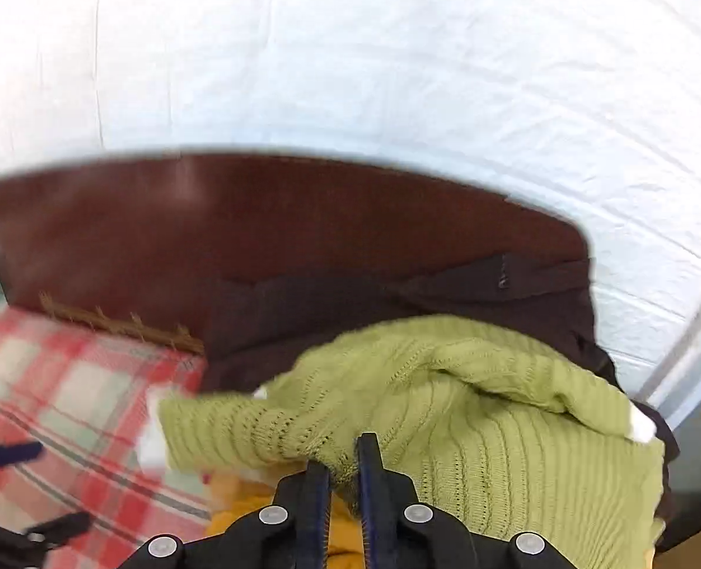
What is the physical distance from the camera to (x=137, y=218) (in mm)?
324

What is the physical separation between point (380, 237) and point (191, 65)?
0.769 ft

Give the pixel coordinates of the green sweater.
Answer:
(461,409)

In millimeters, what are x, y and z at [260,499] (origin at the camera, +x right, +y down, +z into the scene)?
(-59, 136, 199)

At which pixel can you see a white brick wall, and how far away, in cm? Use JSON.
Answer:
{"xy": [344, 58], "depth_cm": 24.8}

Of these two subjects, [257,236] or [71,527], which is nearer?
[71,527]

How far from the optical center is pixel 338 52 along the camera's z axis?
24.7cm

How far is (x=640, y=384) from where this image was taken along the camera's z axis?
345 mm

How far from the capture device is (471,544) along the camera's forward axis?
0.06 meters

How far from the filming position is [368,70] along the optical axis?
25.1cm

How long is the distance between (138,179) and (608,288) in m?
0.47

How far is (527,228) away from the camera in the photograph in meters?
0.26

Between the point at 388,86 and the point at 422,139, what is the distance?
0.05 meters

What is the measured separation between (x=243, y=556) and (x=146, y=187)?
34.1 centimetres

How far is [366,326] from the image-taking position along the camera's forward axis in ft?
0.99

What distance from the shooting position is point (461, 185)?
260 mm

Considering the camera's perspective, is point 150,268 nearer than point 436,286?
No

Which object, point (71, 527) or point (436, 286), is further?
point (436, 286)

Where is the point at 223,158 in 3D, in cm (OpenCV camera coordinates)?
(-10.4, -11.0, 27.9)
